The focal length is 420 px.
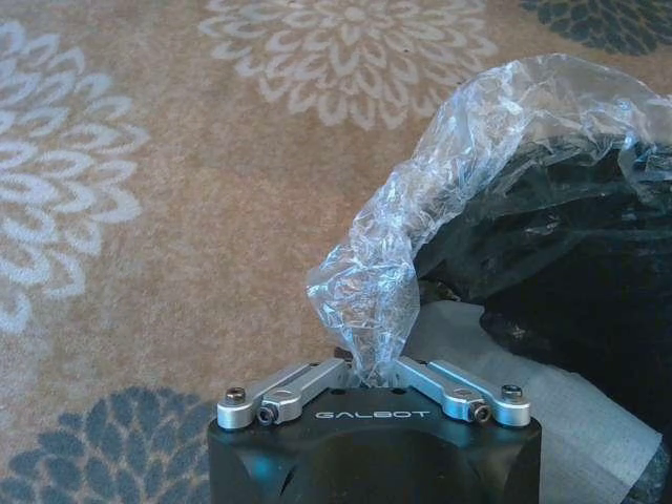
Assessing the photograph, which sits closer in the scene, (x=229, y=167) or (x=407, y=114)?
(x=229, y=167)

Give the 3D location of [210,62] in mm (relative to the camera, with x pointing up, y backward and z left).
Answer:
(265, -556, 172)

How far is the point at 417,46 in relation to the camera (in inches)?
24.63

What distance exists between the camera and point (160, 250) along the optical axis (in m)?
0.446

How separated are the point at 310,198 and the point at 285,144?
0.084m

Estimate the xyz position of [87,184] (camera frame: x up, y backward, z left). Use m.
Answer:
(0.083, -0.463, 0.282)

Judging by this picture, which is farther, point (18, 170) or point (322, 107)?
point (322, 107)

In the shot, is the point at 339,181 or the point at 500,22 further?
the point at 500,22

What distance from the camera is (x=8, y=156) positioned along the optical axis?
1.514 feet

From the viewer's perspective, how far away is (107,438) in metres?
0.372

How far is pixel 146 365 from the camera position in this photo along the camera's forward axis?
0.400m

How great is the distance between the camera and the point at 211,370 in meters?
0.407

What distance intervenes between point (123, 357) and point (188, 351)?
6.1 cm

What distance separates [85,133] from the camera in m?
0.487

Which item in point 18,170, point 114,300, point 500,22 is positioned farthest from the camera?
point 500,22

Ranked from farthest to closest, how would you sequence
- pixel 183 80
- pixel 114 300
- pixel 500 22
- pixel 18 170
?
pixel 500 22 > pixel 183 80 > pixel 18 170 > pixel 114 300

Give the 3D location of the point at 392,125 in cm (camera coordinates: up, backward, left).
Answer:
(17.9, -55.9, -7.4)

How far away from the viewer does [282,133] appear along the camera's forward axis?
52.8 cm

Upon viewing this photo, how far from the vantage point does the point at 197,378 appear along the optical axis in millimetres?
402

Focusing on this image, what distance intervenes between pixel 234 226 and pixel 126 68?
269mm

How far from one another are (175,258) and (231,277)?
0.208 feet

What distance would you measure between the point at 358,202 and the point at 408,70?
0.790 ft

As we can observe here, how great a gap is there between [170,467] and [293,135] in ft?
1.285
